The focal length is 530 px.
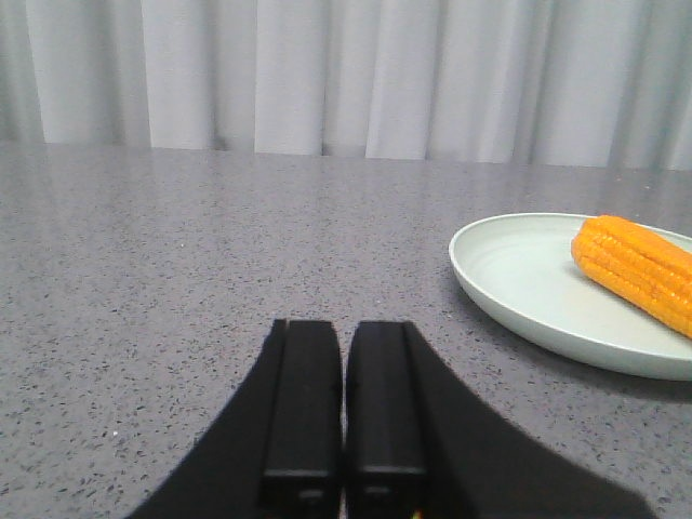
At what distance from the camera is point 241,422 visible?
0.078 m

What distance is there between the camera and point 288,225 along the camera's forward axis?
459 mm

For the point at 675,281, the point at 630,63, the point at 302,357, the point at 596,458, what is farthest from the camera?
the point at 630,63

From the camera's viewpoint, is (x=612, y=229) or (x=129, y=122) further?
(x=129, y=122)

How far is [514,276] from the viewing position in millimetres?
370

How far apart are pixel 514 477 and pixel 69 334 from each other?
0.925 ft

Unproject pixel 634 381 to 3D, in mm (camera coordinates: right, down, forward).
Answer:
(145, 73, 270)

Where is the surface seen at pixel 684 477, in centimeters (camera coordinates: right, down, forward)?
(13.4, 9.6, 21.0)

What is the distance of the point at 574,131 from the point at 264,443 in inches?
27.94

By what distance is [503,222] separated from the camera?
0.412m

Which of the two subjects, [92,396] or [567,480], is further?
[92,396]

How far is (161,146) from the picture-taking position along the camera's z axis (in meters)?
0.705

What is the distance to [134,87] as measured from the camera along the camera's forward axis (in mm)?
686

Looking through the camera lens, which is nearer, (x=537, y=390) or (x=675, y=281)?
(x=537, y=390)

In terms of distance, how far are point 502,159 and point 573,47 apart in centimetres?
15.7

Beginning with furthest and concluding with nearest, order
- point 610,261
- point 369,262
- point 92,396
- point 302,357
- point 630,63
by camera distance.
point 630,63 → point 369,262 → point 610,261 → point 92,396 → point 302,357

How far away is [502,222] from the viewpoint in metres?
0.411

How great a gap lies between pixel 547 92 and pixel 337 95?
0.881 ft

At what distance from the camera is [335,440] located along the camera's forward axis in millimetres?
78

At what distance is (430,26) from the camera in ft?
2.136

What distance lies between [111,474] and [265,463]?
163 mm

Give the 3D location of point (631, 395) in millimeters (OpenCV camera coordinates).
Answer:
(138, 77, 258)

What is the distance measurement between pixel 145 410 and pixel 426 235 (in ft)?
0.904
